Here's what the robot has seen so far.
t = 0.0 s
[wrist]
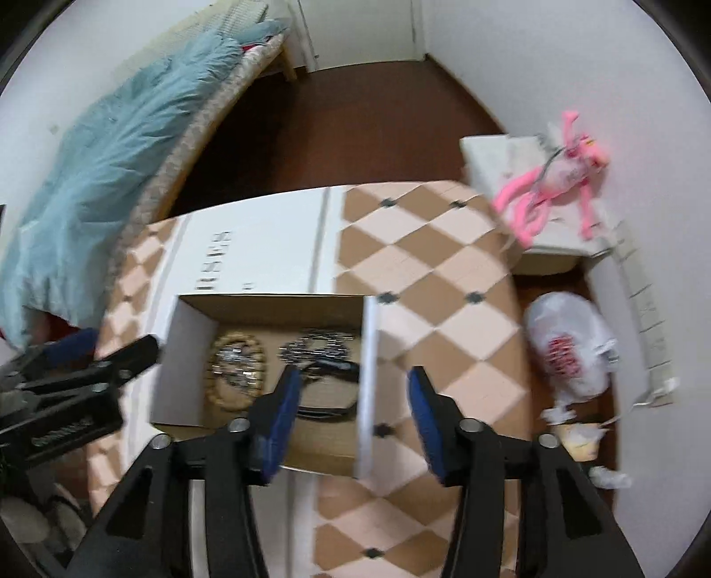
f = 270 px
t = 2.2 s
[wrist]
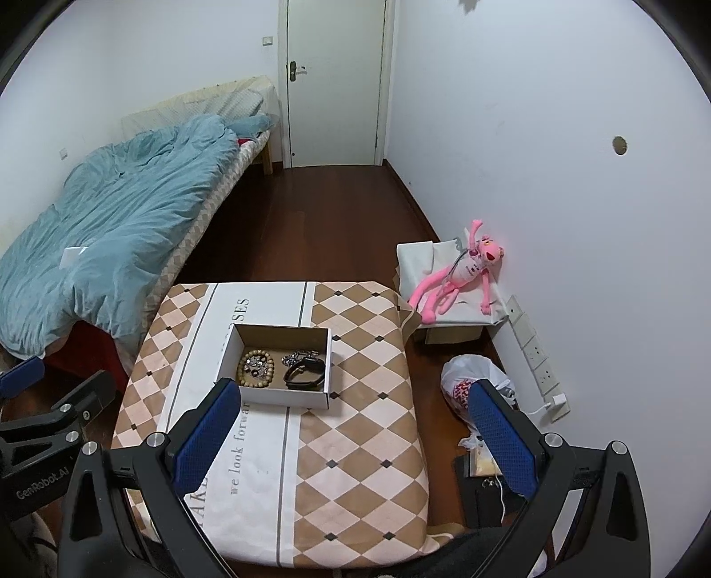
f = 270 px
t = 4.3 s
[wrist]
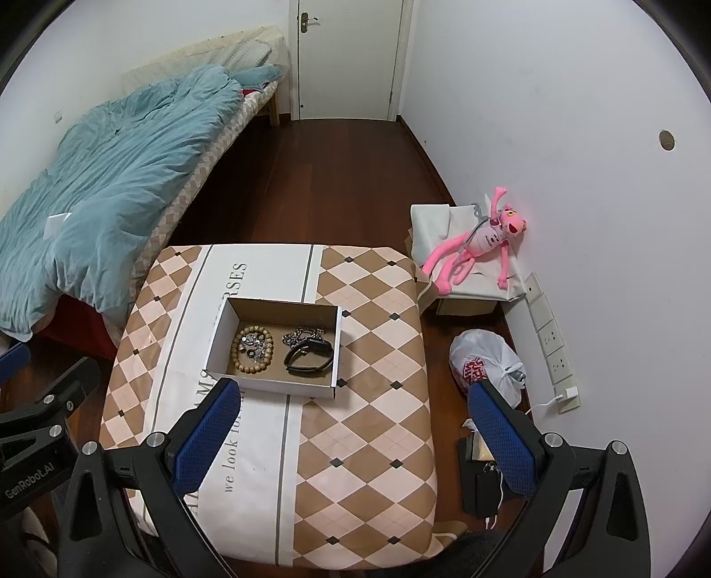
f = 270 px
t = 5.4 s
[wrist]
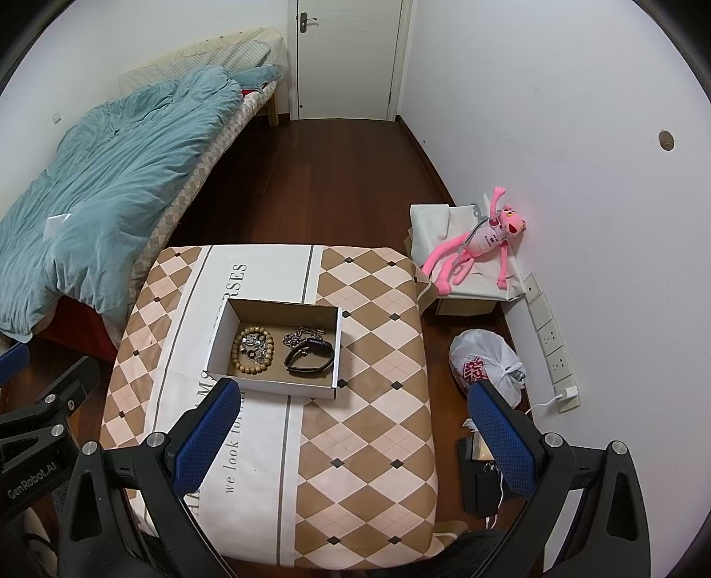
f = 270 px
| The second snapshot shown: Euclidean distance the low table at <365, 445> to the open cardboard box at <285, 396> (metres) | 0.148 |
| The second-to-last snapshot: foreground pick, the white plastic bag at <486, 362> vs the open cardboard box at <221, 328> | open cardboard box |
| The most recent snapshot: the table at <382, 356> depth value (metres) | 0.428 |
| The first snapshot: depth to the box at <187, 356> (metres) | 0.222 |
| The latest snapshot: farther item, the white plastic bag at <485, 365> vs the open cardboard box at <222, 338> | white plastic bag |
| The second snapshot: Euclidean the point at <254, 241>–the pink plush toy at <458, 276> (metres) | 1.150 |
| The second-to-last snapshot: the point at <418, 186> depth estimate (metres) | 1.496 |
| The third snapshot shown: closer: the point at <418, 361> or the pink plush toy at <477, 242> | point at <418, 361> |
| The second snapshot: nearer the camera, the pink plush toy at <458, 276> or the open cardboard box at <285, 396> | open cardboard box |
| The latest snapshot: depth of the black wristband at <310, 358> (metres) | 0.417 |
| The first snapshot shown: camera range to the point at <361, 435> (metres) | 0.147 |
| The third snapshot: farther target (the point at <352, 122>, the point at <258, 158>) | point at <352, 122> |
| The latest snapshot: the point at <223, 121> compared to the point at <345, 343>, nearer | point at <345, 343> |
